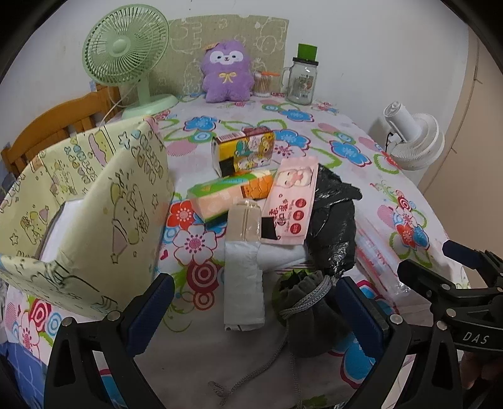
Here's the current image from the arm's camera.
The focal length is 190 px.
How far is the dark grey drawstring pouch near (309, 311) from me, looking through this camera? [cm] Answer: about 10.8 cm
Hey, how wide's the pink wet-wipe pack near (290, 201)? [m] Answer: about 0.039 m
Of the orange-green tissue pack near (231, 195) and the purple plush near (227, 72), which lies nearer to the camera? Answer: the orange-green tissue pack
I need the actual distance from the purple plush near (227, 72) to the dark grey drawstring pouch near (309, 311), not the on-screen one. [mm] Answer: about 531 mm
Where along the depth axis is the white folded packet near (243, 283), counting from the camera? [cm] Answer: about 12.2 cm
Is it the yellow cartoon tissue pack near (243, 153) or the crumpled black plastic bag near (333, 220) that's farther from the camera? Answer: the yellow cartoon tissue pack
